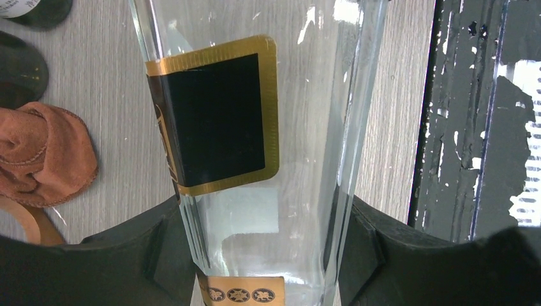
Q1. With pixel x growing to the right, is the gripper's x-coordinate larger or smaller than the dark bottle @ (23, 66)'s in the camera image?
Options: larger | smaller
A1. larger

Q2. The brown cloth @ (48, 156) lands on which side, left or right, if the image is flipped top-to-bottom?
Options: left | right
A2. left

Q3. If a curtain were drawn across the photo starting from the left edge, would the brown cloth @ (48, 156) be hidden before the centre is?
Options: no | yes
A3. yes

